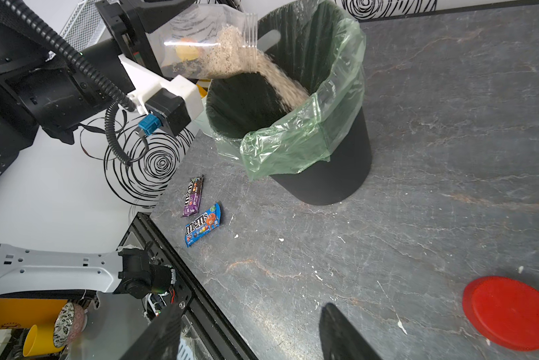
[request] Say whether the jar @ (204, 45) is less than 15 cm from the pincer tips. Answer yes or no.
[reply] no
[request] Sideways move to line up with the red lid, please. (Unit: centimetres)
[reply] right: 28.1 cm
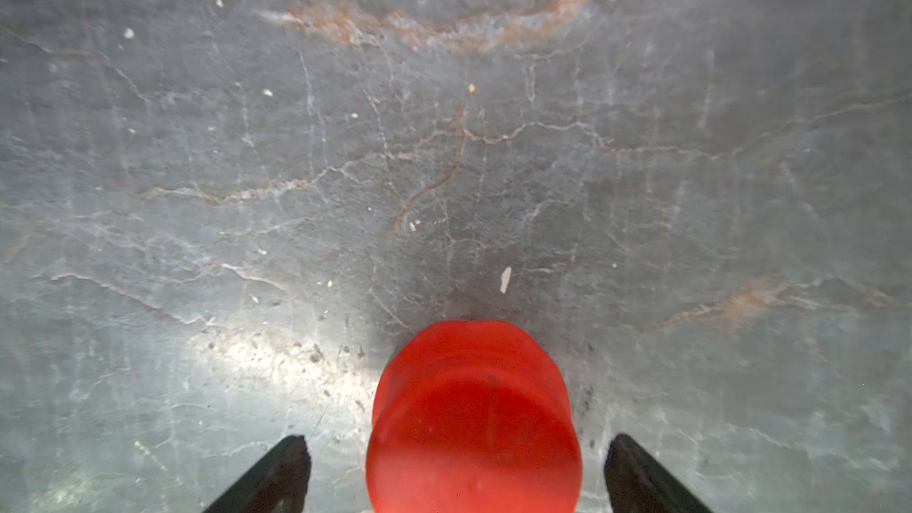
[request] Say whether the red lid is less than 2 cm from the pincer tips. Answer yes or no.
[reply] yes
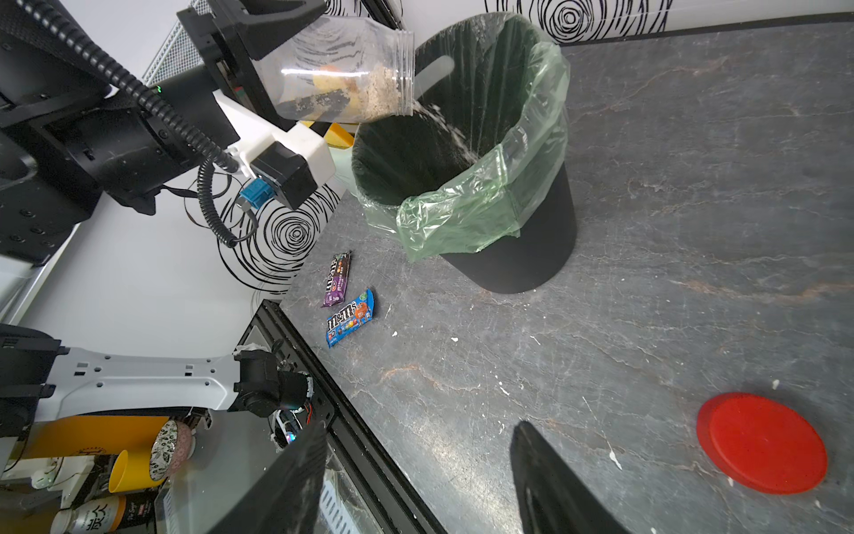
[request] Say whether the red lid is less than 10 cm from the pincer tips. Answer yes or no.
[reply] no
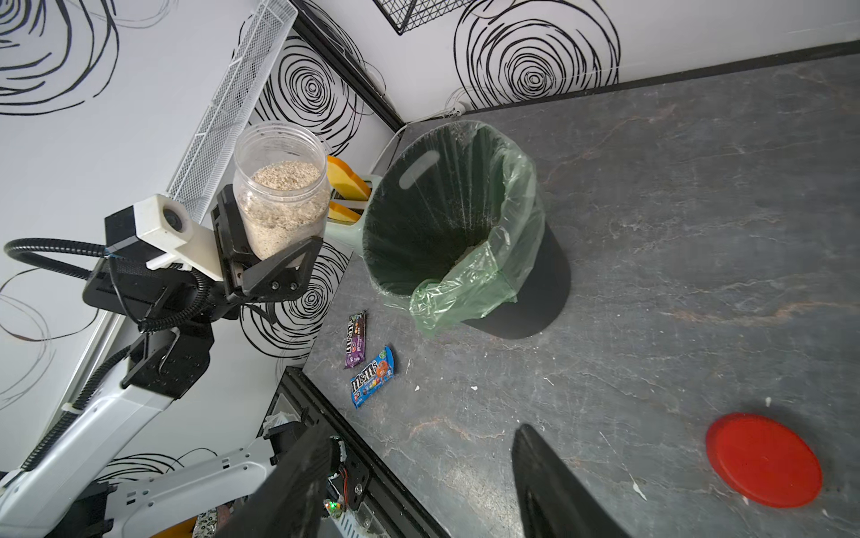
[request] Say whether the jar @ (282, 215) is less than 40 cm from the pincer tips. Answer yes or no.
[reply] yes
